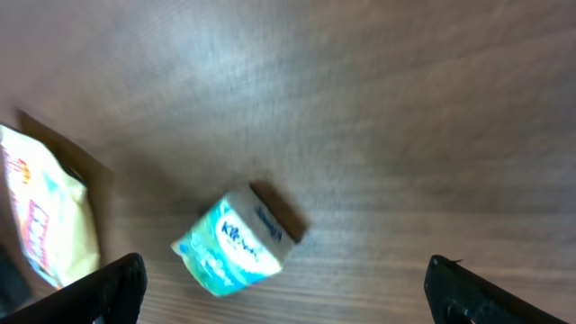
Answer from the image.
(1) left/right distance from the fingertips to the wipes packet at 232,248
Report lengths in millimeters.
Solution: That's 30mm left.
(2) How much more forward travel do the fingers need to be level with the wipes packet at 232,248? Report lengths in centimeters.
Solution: 5.7cm ahead.
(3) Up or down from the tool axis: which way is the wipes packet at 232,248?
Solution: You'd move down.
